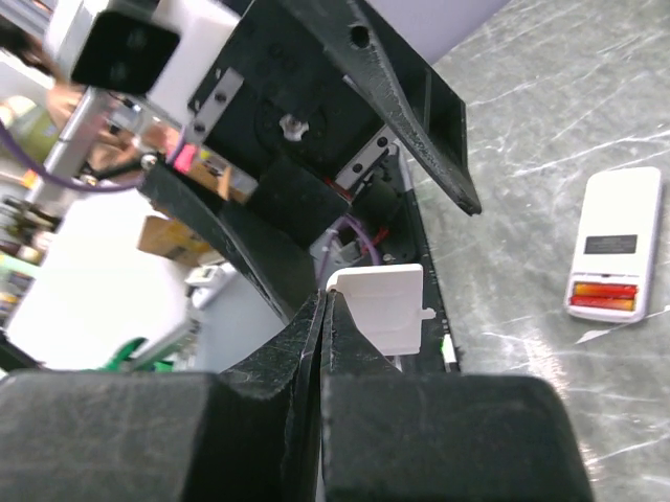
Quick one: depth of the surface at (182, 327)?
Its depth is about 32.0 inches.

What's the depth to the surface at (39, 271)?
Roughly 81.8 inches.

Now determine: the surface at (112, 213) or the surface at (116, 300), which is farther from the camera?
Farther: the surface at (112, 213)

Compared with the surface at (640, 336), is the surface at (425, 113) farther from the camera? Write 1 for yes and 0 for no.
0

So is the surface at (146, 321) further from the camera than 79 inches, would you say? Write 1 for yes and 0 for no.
0

